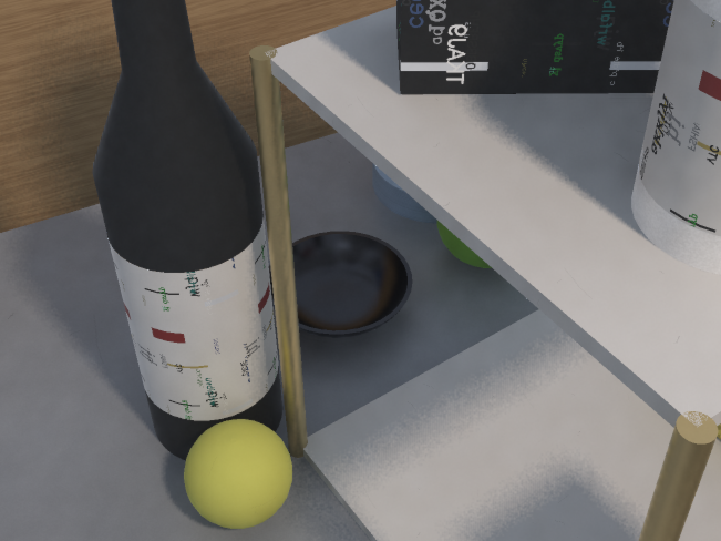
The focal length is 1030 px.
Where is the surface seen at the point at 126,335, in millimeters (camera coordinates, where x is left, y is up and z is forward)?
(148, -41, 660)

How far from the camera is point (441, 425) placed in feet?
1.954

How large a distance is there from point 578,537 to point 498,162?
0.262 meters

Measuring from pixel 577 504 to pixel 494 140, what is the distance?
0.864ft

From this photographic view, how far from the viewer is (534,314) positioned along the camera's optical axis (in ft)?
2.161

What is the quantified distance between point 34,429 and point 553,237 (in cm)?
38.7

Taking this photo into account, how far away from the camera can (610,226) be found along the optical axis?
335mm

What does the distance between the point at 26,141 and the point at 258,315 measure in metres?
0.482

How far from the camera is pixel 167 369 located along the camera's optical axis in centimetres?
53.4

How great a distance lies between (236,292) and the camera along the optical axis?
1.657ft

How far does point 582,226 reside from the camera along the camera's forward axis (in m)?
0.335

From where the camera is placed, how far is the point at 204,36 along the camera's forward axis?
3.074 feet

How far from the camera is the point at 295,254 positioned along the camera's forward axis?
68.6 cm

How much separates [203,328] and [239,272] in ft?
0.117

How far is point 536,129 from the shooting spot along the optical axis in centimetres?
37.4

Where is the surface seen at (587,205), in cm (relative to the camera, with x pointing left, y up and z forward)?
(-7.6, 2.2, 34.3)

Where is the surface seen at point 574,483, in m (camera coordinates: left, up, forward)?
(-0.118, -0.117, 0.565)

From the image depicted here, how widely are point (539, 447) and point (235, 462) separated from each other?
17.6cm
